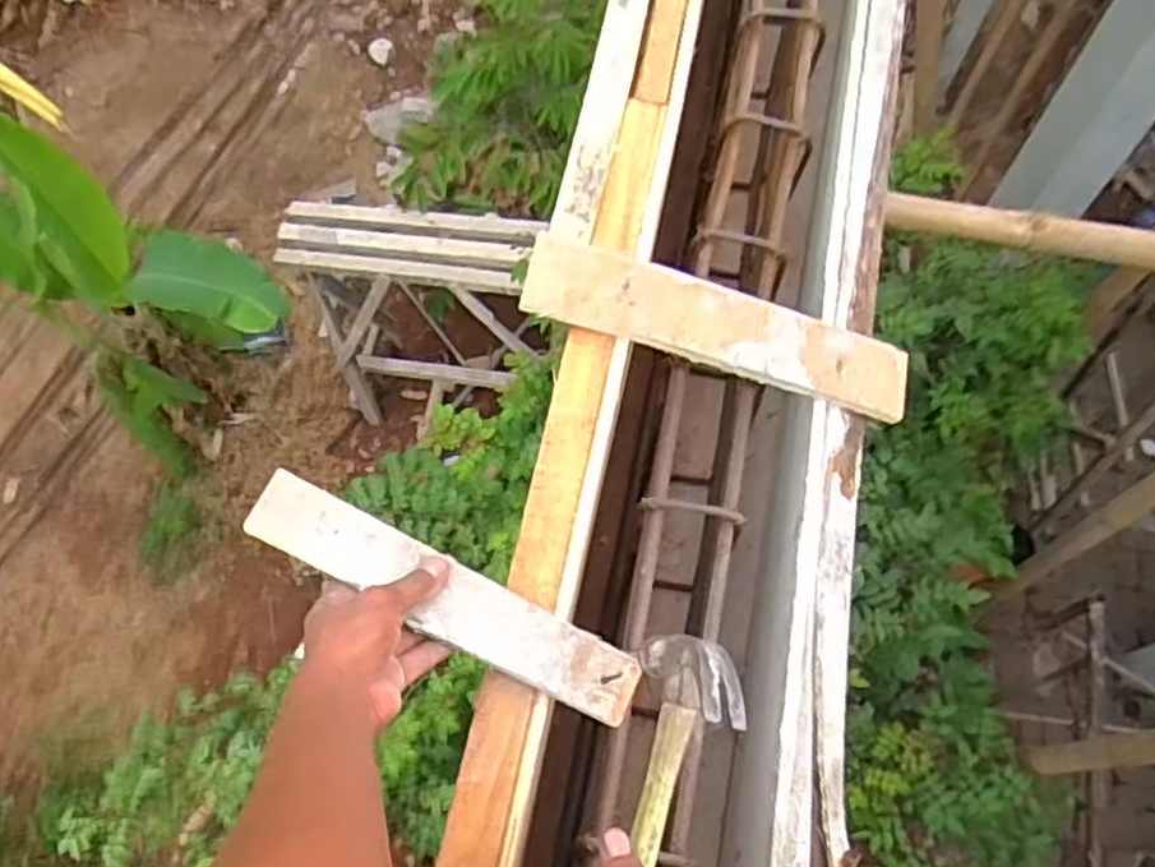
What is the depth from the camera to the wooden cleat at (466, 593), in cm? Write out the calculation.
Opposite edges: (256, 500), (632, 704)
Physical size parallel to the image plane: about 30.2 cm
Size in the image = sqrt((632 - 256)^2 + (704 - 500)^2) = 428 px
Focal length: about 860 px
Depth = focal length * physical size / size in the image = 860 * 30.2 / 428 = 60.7 cm
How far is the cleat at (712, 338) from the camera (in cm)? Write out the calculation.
Opposite edges: (527, 270), (907, 387)
Physical size parallel to the image plane: about 33.8 cm
Size in the image = sqrt((907 - 527)^2 + (387 - 270)^2) = 398 px
Depth = focal length * physical size / size in the image = 860 * 33.8 / 398 = 73.0 cm
